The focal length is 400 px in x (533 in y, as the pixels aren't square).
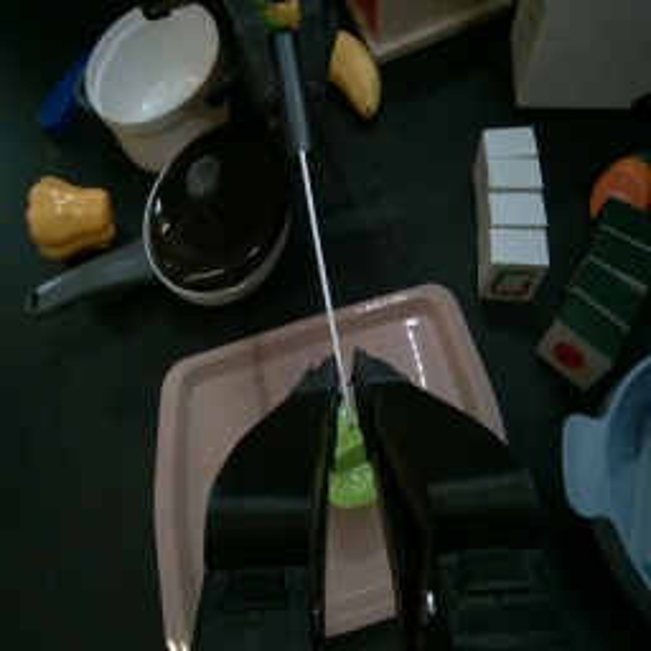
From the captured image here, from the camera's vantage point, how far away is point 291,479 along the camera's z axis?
76mm

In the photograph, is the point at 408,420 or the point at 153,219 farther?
the point at 153,219

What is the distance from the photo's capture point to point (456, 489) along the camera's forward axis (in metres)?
0.072

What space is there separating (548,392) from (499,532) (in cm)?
23.2

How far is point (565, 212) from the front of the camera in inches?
12.42

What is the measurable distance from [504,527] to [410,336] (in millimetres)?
223

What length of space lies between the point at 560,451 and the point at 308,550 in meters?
0.243

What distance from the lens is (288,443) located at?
0.087m

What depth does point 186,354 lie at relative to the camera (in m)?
0.302

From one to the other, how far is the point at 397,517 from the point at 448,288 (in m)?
0.215

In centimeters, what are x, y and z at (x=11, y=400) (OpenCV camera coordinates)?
(-23.9, 4.3, 29.9)

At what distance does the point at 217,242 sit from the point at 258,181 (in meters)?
0.046

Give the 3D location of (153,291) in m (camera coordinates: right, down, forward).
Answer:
(-0.141, -0.020, 0.324)

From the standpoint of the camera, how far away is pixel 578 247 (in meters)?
0.303

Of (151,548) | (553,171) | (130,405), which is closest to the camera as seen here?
(151,548)

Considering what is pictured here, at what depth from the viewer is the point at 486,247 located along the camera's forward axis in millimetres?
283

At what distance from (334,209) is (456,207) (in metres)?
0.100

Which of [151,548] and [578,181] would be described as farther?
[578,181]

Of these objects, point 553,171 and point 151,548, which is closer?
point 151,548

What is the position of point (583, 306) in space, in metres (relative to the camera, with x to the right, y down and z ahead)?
(0.161, -0.008, 0.249)

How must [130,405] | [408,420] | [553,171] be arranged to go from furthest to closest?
[553,171], [130,405], [408,420]

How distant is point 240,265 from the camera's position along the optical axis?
0.281 m

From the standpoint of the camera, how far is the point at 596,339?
0.241 m
